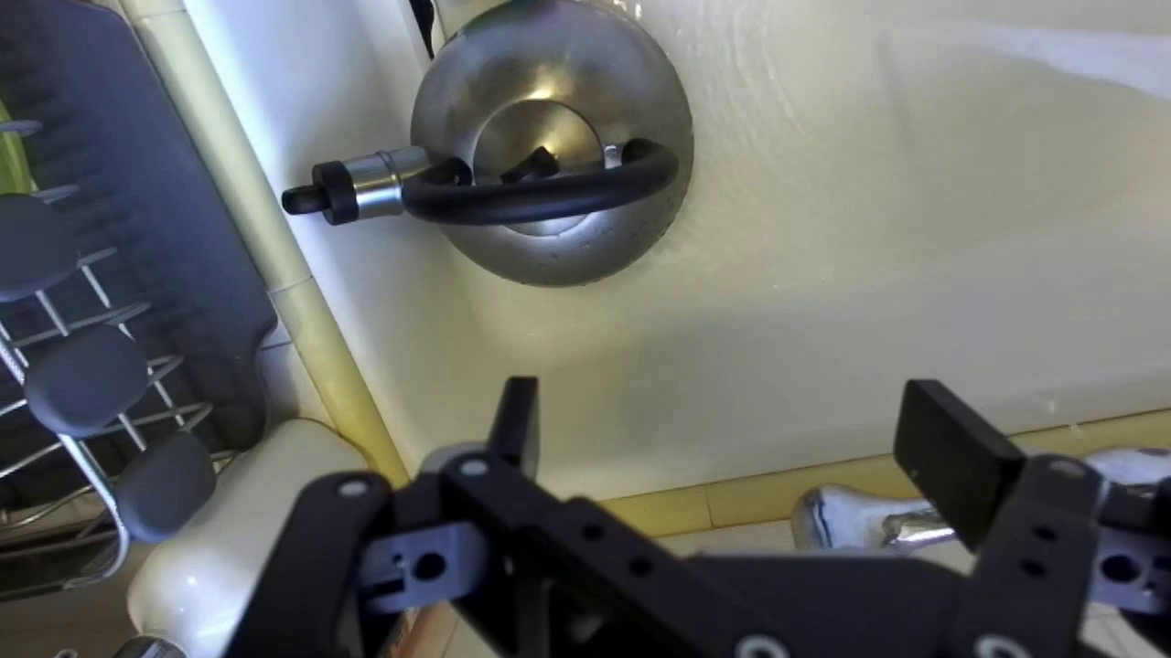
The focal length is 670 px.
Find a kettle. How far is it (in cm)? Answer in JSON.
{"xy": [546, 161], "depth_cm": 35.6}
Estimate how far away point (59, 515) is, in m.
0.411
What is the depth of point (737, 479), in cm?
42.1
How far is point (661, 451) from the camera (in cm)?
44.0
